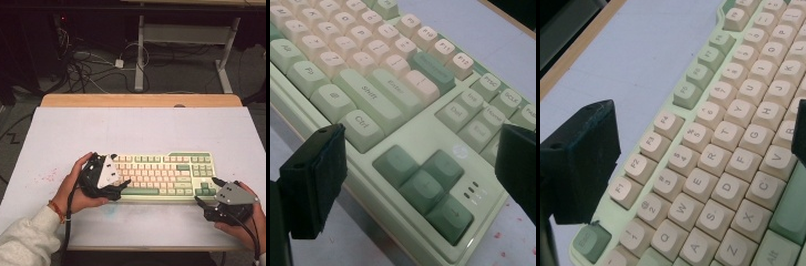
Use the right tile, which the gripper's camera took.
Do you know how wide the letter keys at (719, 166) is, in centimetres?
1.7 cm

distance from camera to the letter keys at (719, 166)?
(a) 26.3 cm
(b) 15.6 cm
(b)

